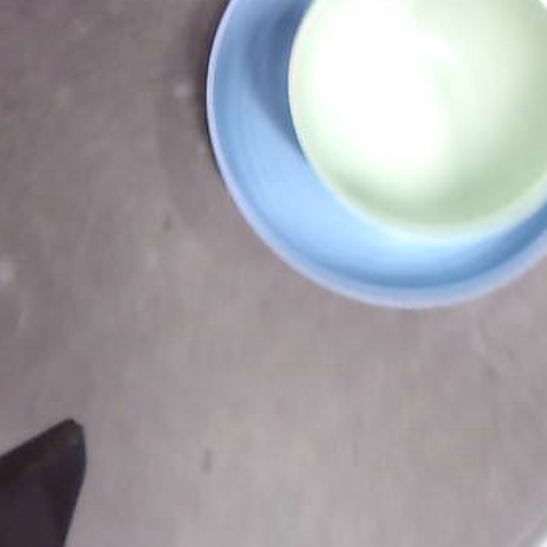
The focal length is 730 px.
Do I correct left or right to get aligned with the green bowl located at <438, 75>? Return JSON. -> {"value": "right"}
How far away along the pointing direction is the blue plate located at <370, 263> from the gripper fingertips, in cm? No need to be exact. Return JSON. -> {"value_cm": 25}
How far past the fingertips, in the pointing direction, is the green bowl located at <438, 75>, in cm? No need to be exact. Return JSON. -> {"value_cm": 30}
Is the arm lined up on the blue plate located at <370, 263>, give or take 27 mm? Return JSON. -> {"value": false}
